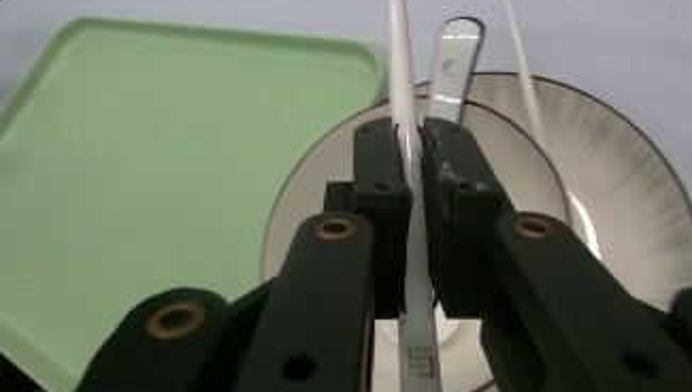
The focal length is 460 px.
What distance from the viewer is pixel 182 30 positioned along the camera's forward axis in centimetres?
39.0

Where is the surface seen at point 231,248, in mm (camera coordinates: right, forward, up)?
(-68, 287, -31)

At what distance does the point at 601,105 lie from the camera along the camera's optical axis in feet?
0.628

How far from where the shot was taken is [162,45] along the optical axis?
0.403 metres

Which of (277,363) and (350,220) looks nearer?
(277,363)

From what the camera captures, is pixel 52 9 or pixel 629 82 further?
pixel 52 9

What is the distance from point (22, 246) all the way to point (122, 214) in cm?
10.4

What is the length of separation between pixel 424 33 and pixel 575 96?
12.0 cm

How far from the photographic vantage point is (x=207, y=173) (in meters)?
0.320

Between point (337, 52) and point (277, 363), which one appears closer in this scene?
point (277, 363)

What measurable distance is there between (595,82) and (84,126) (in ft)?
1.297

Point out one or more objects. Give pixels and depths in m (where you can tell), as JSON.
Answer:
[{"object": "pale green tray", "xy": [145, 154], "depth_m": 0.357}, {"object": "white chopstick", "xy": [399, 77]}, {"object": "light grey table", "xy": [622, 5], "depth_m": 0.236}, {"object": "white spoon", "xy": [456, 58], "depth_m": 0.168}, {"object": "white plate", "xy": [614, 175], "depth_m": 0.195}]

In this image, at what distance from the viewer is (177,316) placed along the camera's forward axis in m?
0.063

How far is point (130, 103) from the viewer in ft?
1.282

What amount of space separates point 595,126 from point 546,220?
0.149m

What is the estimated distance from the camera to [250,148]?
0.311 m

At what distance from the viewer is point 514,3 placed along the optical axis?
26.8 centimetres

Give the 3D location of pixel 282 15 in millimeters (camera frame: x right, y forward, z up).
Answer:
(-49, 354, 139)
